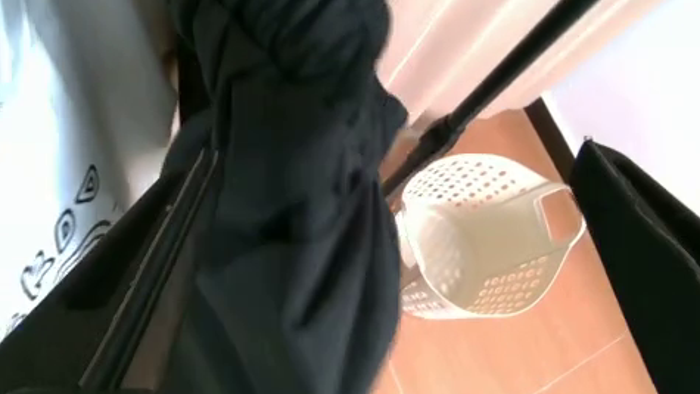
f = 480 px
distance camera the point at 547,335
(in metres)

Roughly 1.419 m from the viewpoint.

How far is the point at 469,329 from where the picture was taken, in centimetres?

The point at 469,329 sits about 134.7 cm away.

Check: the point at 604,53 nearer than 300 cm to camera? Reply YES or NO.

YES

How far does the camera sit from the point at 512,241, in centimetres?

Around 126.1 cm.

